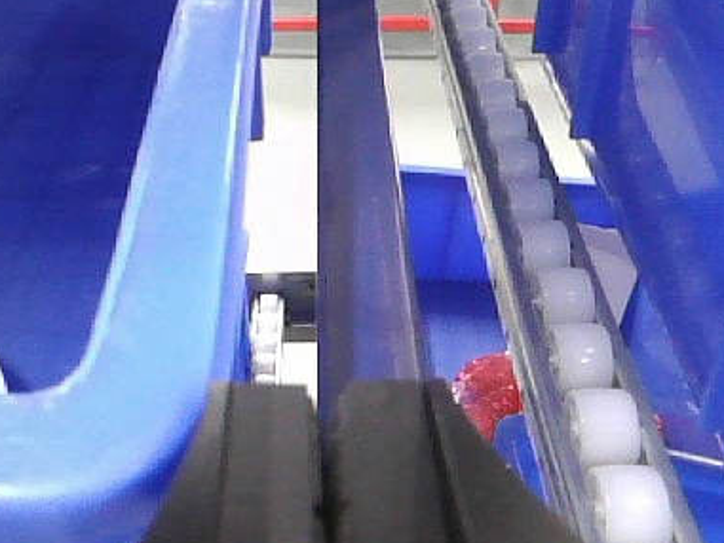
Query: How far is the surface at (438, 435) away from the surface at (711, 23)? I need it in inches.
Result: 10.4 in
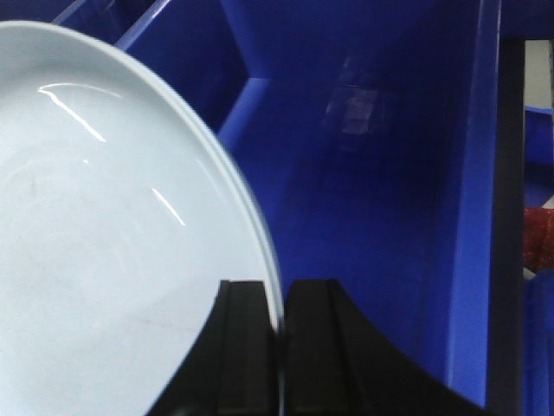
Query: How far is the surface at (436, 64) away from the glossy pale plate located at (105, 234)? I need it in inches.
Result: 18.8 in
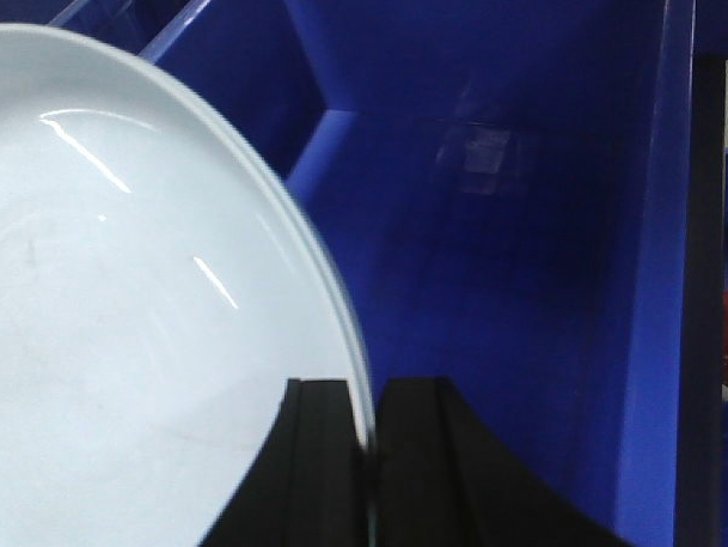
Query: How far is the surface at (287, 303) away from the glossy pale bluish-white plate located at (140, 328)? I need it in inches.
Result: 1.7 in
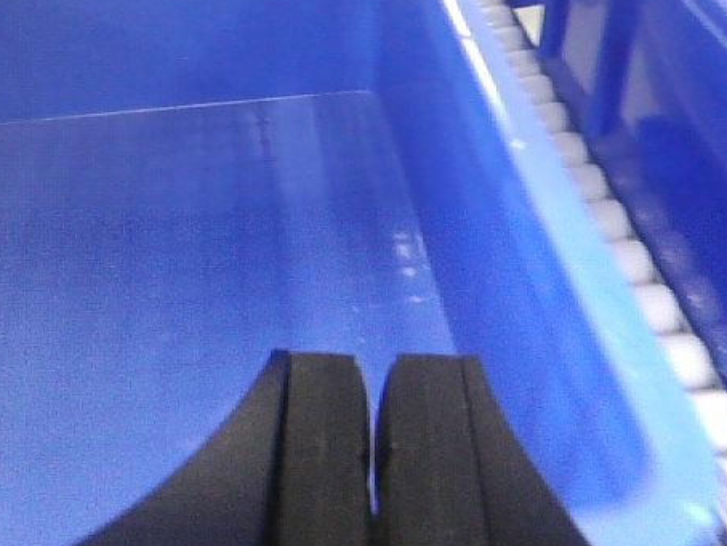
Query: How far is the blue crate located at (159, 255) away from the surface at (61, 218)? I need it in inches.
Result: 2.9 in
